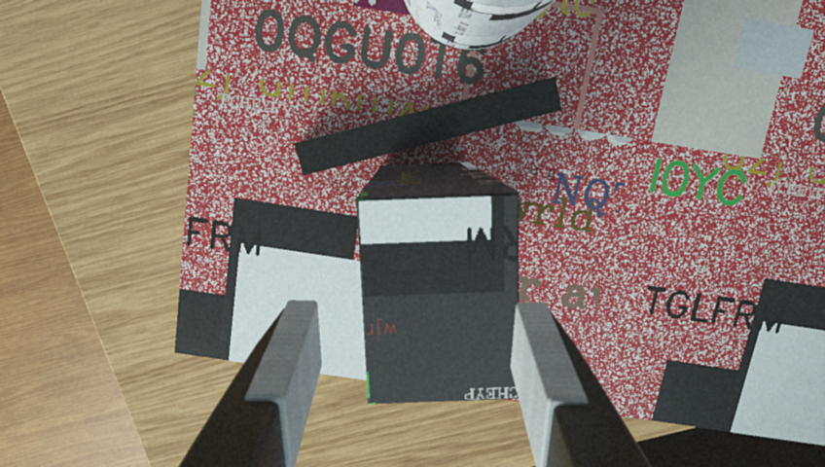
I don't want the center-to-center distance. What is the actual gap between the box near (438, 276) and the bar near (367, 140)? 0.5 cm
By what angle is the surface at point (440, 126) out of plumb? 90°
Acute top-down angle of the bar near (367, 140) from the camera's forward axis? 77°
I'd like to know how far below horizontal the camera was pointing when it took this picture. 79°
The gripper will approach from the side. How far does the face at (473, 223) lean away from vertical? 90°
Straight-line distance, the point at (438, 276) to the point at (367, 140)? 13.4 cm
